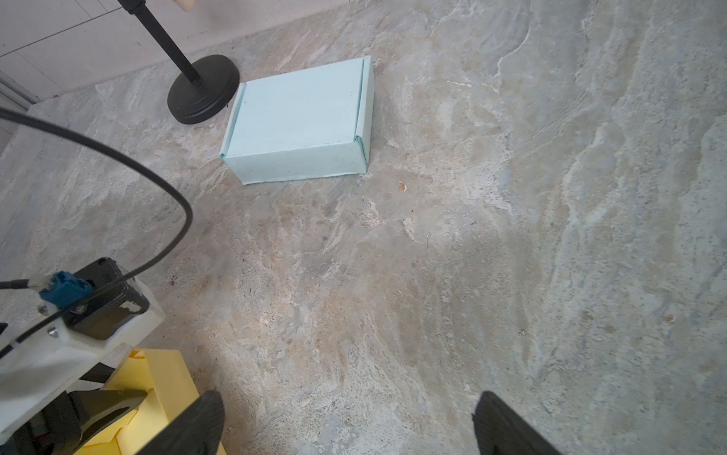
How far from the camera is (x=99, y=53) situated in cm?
51.7

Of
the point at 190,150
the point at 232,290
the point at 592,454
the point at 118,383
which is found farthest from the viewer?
the point at 190,150

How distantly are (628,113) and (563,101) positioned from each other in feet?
0.155

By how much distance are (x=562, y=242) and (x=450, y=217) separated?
0.083 m

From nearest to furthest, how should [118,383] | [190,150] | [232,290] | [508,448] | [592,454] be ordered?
[508,448] → [592,454] → [118,383] → [232,290] → [190,150]

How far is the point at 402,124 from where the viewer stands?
30.9cm

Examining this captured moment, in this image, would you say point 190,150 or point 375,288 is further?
point 190,150

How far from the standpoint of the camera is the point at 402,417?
0.644ft

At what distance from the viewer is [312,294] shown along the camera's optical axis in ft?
0.821

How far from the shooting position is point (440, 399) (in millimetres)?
197

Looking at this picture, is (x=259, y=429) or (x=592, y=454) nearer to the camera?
(x=592, y=454)

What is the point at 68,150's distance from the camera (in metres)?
0.455

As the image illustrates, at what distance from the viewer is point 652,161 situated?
0.782 ft

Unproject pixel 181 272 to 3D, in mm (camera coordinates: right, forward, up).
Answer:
(-203, 293, -47)

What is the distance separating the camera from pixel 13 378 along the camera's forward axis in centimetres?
12.7

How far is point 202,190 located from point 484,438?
0.365 m

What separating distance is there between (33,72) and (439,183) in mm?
839

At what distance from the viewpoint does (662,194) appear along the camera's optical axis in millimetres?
226

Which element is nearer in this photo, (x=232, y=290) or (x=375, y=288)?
(x=375, y=288)

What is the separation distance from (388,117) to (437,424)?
0.895 feet

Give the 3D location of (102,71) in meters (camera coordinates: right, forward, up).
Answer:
(-0.527, 0.546, 0.293)

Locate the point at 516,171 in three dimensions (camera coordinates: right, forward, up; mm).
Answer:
(132, 259, 44)

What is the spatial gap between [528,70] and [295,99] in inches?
9.33
